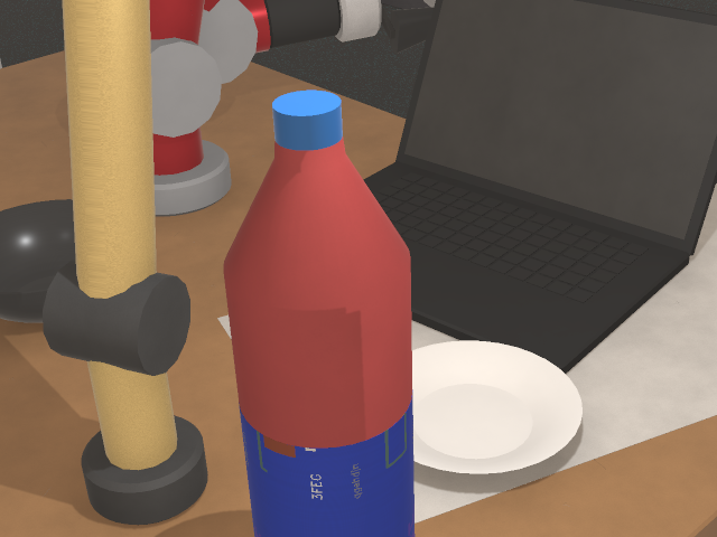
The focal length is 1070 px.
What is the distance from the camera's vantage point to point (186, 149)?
104.9 cm

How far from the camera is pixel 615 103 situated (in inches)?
38.08

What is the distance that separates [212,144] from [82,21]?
21.59 inches

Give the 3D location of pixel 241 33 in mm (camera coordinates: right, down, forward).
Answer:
(-119, -240, 1084)

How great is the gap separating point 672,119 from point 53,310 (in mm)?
572

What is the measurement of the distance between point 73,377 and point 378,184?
0.38m

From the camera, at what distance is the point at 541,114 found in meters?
1.01

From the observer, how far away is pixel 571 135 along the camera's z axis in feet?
3.26

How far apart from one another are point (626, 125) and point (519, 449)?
370 millimetres

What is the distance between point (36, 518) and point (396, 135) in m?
0.65

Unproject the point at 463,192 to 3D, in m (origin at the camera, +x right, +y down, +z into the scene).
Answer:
(0.102, -0.074, 1.042)

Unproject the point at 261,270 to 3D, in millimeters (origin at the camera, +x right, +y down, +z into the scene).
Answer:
(-43, 1, 470)

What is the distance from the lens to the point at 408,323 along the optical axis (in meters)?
0.51

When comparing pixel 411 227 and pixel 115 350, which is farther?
pixel 411 227

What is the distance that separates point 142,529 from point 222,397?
0.461ft

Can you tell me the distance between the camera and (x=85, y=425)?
0.77 metres

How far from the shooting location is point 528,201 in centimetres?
102.2

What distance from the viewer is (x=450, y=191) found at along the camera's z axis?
1.04 metres

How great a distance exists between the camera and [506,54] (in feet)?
3.39
